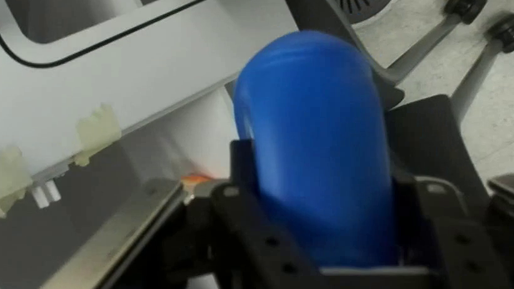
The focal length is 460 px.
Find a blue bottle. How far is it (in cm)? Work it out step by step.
Position in the image: (320, 143)
Opposite edges: (254, 161), (386, 142)
Span in the image = √((386 - 254)² + (161 - 142)²) = 133 px
True span ≈ 4.1 cm
Depth = focal length · true span / span in the image = 460 · 4.1 / 133 = 14.2 cm
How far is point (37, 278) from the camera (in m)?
0.445
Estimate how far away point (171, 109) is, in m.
0.273
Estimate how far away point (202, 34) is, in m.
0.300
